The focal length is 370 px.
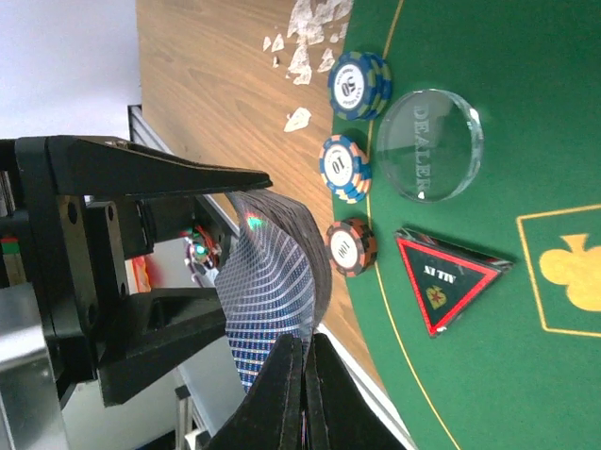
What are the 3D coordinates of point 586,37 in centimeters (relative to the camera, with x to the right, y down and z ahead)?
(10.8, -7.1, 13.8)

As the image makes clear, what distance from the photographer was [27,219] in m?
0.12

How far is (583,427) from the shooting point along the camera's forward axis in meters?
0.17

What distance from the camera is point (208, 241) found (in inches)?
18.86

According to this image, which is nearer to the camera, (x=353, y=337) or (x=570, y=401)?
(x=570, y=401)

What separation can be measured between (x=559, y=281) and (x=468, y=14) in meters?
0.13

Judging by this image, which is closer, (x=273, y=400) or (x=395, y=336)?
(x=273, y=400)

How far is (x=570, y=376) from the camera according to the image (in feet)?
0.55

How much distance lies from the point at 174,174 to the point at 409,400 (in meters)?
0.22

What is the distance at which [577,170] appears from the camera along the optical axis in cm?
14.8

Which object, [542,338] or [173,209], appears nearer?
[542,338]

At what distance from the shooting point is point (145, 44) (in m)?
0.55

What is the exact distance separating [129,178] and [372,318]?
19.8 centimetres

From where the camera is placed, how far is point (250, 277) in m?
0.12

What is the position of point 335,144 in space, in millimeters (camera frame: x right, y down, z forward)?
(23, -53, 246)

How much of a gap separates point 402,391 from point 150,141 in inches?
22.19

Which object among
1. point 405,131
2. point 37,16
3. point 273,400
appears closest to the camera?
point 273,400

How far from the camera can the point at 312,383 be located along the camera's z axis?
0.07 metres

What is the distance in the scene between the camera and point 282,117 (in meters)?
0.31

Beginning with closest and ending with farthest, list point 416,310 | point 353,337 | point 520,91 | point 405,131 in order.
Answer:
point 520,91
point 405,131
point 416,310
point 353,337

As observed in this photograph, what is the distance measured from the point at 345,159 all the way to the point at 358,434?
204 millimetres

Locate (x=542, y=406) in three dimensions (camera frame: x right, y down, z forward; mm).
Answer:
(120, 89, 180)

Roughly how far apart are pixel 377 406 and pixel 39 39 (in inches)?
26.46
